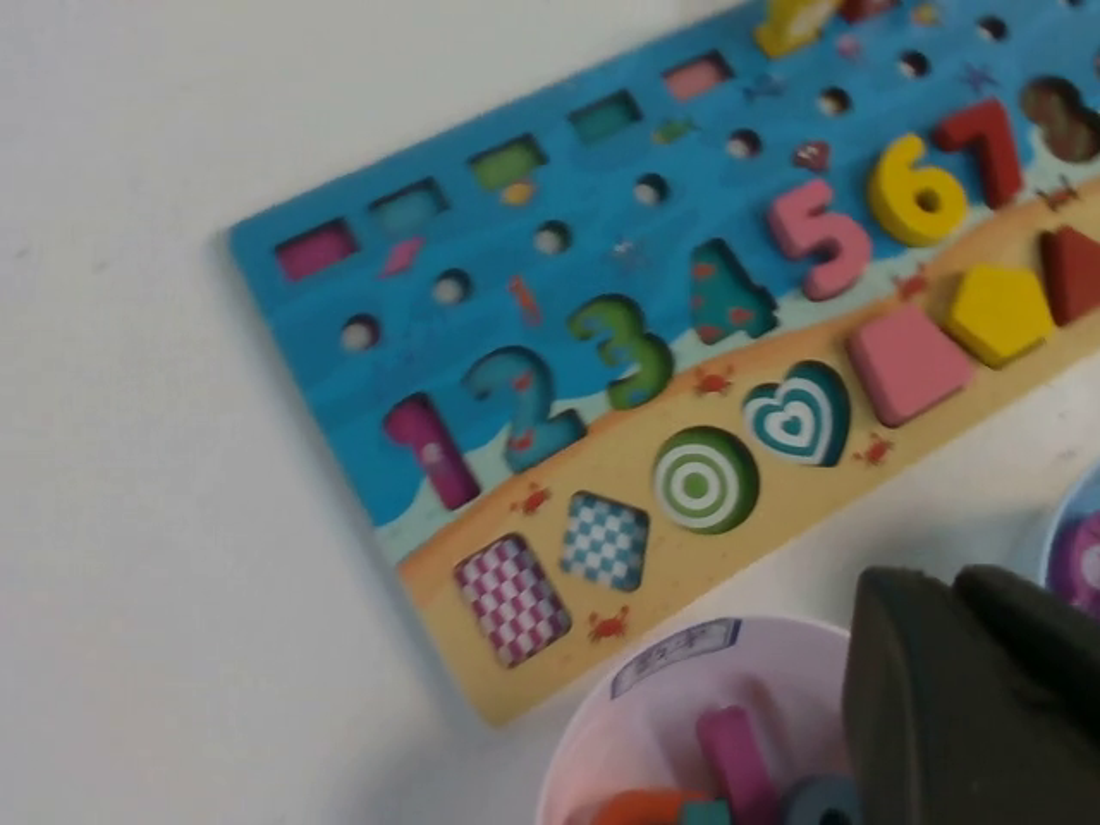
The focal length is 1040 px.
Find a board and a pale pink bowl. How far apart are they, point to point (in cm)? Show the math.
Board: at (612, 334), depth ≈ 33.8 cm
Pale pink bowl: at (628, 739), depth ≈ 29.5 cm
Gap in the image plane ≈ 11.8 cm
Depth gap = 33.8 - 29.5 = 4.3 cm
Total distance = √(gap in the image plane² + depth gap²) = √(11.8² + 4.3²) = 12.6 cm
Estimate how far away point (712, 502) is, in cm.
32.2
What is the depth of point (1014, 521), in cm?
33.2
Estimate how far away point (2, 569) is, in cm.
29.9
